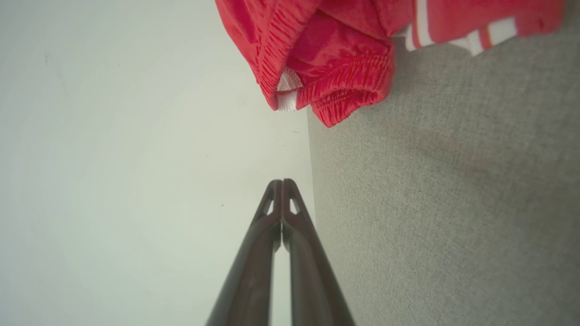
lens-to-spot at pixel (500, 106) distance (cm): 8.6
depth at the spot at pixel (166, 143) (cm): 48.0
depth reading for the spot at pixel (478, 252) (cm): 10.7
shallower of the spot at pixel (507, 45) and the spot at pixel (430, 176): spot at pixel (507, 45)
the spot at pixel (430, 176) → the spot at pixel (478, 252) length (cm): 4.4
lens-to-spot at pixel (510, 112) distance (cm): 8.2
